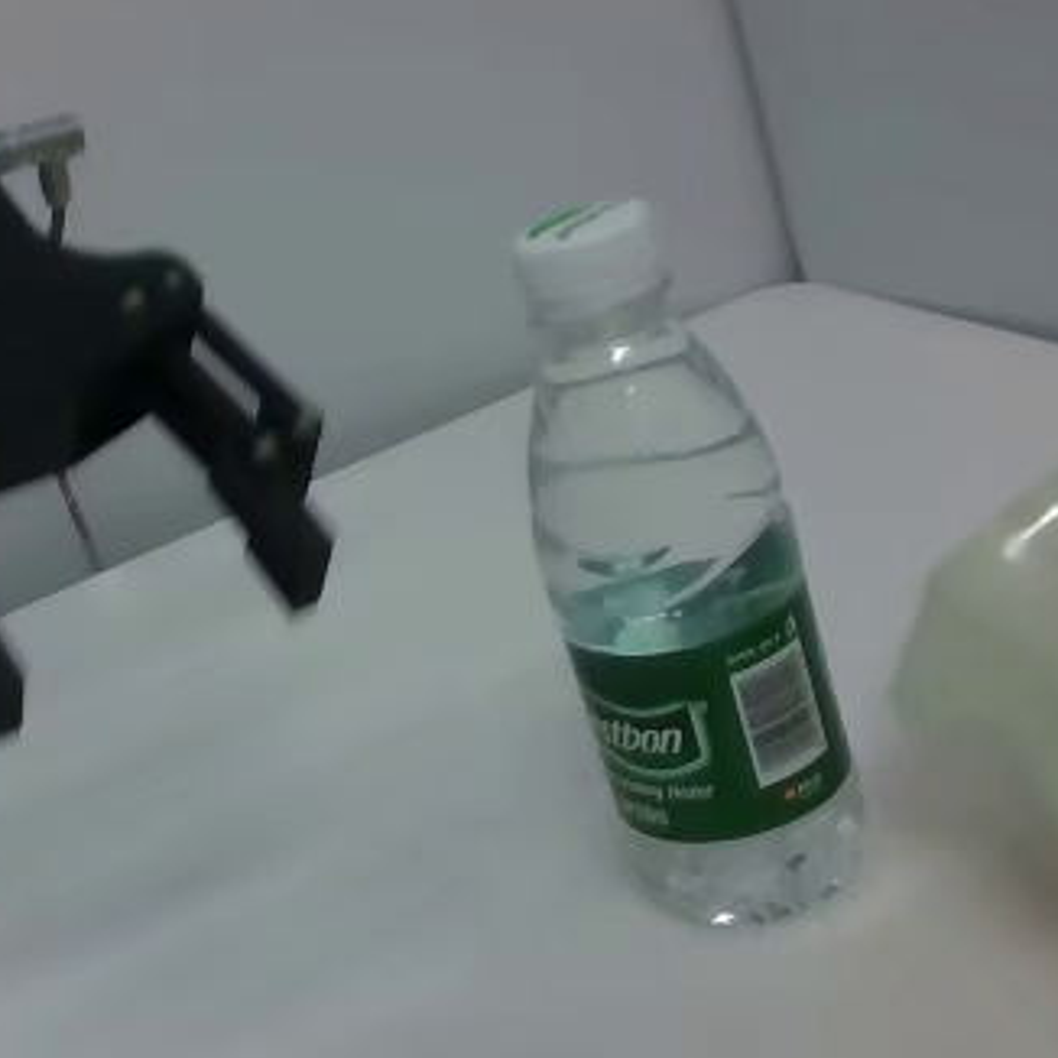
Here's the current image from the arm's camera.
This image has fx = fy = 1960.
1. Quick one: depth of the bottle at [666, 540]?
44.9 cm
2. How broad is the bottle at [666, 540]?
5.8 cm
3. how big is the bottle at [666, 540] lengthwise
18.2 cm
